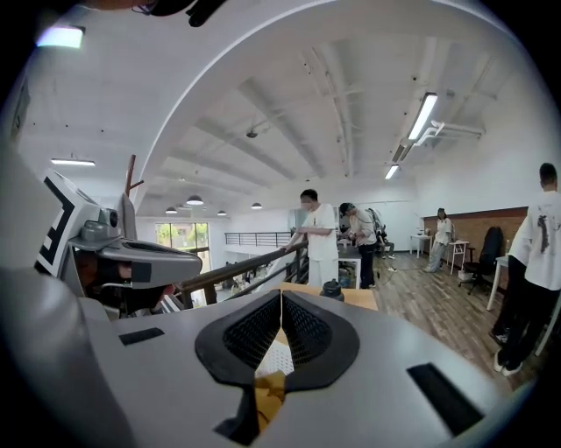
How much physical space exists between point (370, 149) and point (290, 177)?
313.5 centimetres

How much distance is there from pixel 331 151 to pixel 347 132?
1.113 meters

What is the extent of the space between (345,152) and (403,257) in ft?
13.277

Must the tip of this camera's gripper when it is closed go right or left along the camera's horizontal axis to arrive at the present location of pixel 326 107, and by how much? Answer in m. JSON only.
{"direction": "right", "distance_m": 0.853}

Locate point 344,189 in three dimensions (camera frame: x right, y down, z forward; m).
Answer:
(2.574, -1.507, 5.017)

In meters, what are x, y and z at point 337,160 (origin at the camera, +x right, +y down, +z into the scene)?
(1.904, -2.280, 4.116)

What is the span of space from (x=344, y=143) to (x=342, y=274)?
3.300 m

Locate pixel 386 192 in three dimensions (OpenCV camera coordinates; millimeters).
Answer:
(4089, -1343, 4329)

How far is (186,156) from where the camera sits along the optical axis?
2967 mm

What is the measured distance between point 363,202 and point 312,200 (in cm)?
424.6

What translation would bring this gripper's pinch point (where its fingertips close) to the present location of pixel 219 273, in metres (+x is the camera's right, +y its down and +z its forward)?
(-0.383, 0.243, 0.648)

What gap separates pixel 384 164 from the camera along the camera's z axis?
3879 millimetres

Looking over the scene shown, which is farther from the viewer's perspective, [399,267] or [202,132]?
[399,267]

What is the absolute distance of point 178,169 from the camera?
3429 mm

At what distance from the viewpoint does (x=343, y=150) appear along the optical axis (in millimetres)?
3274

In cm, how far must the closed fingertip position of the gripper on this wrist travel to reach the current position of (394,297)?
274.9

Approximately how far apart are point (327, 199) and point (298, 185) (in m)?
1.431

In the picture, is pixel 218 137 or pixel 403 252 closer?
pixel 218 137

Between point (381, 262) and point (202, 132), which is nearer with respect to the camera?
point (202, 132)

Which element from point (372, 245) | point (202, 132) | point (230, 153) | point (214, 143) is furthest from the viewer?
point (230, 153)

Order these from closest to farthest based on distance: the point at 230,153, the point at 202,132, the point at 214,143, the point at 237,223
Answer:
the point at 202,132 → the point at 214,143 → the point at 230,153 → the point at 237,223

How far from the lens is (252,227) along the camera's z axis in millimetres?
6543

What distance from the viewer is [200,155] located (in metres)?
3.269

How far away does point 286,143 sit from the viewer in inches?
127.99

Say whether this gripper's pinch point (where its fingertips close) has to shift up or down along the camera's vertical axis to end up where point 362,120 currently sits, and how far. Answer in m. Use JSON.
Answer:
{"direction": "up", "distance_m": 2.327}

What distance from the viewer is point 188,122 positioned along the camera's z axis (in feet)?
2.488

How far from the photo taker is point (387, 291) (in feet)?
6.301
